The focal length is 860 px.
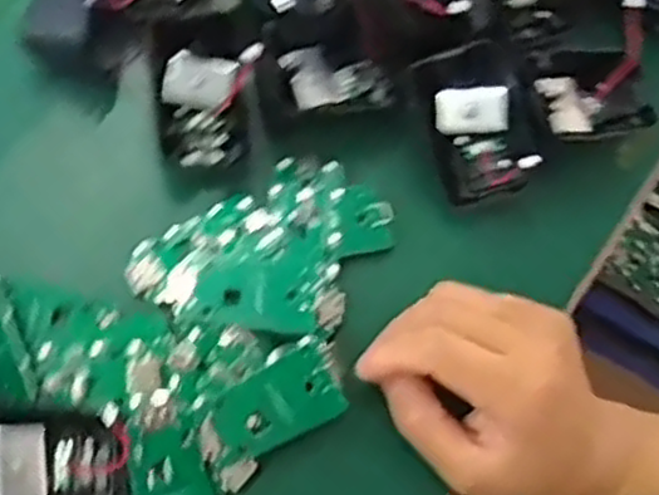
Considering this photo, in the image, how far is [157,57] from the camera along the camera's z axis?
0.377 m

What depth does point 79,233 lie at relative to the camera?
43.9 cm

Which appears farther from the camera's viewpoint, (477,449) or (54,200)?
(54,200)

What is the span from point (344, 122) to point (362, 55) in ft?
0.106

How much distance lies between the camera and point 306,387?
14.02 inches

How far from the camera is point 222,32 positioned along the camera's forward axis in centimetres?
38.6

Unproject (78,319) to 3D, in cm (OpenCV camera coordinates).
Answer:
(-10.7, 3.1, 36.1)

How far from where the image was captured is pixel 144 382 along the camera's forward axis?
354 mm

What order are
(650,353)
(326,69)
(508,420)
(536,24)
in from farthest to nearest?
(650,353) > (536,24) > (326,69) > (508,420)

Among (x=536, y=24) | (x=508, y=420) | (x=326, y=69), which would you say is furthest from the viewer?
(x=536, y=24)

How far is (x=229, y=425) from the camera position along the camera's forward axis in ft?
1.157

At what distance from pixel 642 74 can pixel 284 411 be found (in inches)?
9.10

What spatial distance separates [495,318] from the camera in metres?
0.350

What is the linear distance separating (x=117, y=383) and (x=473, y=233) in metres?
0.175

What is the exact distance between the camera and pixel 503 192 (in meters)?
0.404

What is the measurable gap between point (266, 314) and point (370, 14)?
5.57 inches

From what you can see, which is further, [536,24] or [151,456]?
[536,24]

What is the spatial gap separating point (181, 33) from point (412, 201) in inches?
5.08

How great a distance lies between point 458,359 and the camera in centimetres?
33.1

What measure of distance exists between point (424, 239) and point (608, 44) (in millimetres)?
127

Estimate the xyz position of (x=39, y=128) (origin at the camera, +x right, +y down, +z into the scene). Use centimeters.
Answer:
(-14.6, -6.0, 42.6)

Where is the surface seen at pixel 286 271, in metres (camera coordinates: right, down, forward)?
(-0.019, 0.011, 0.376)

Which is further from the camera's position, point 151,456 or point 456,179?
point 456,179
